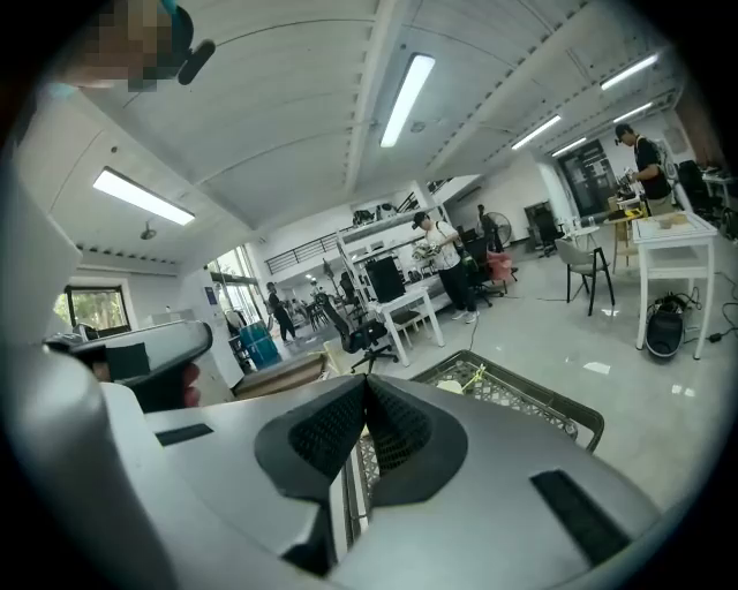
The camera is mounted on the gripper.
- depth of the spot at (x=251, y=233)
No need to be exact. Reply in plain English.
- Maybe 2.7 metres.
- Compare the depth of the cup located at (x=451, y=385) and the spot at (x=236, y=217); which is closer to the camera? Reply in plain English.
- The nearer one is the cup located at (x=451, y=385).
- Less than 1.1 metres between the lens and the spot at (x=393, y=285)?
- no
